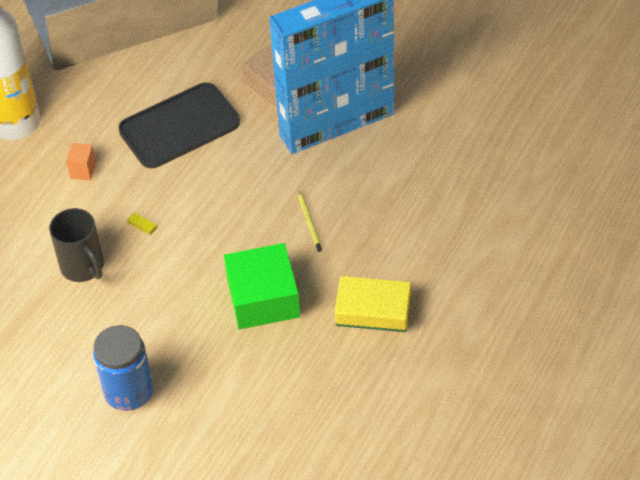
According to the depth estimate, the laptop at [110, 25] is 2.86 meters from the camera.
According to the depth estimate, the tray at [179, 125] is 2.84 meters from the camera.
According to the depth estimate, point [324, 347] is 2.54 meters from the camera.
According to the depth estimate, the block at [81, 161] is 2.74 meters from the camera.
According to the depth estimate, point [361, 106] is 2.78 meters from the camera.
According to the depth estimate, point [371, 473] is 2.40 meters from the camera.
